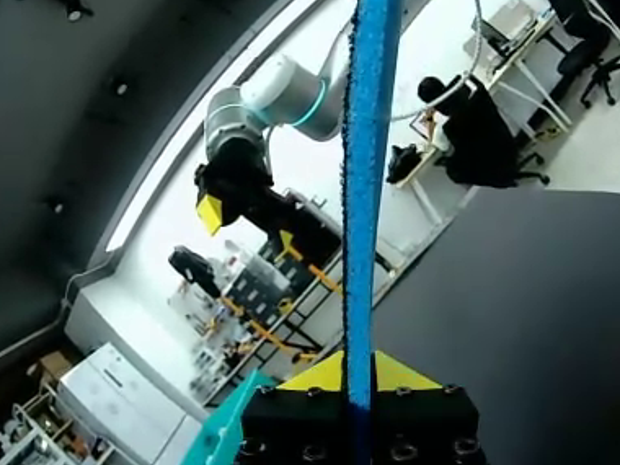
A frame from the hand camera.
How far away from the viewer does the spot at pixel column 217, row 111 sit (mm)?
528 mm
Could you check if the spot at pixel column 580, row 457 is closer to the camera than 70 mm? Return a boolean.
False
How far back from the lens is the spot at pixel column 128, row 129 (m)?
3.03 m
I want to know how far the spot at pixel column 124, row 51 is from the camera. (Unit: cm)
250 cm
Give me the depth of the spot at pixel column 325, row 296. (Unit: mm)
3316 mm
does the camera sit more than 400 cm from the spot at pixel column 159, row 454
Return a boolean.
False
